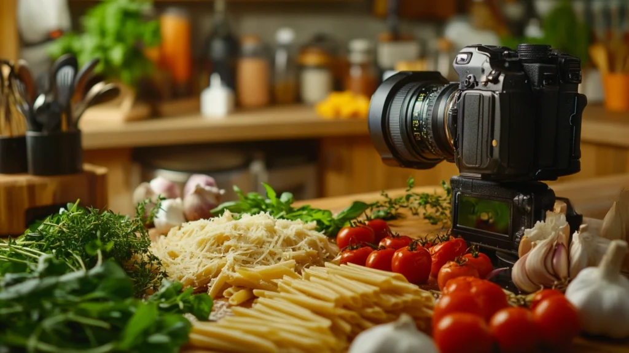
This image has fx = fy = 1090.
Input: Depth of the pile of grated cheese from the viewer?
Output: roughly 36.0 inches
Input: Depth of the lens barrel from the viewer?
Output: roughly 39.6 inches
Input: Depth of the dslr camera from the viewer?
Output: roughly 35.4 inches
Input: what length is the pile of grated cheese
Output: roughly 6.0 inches
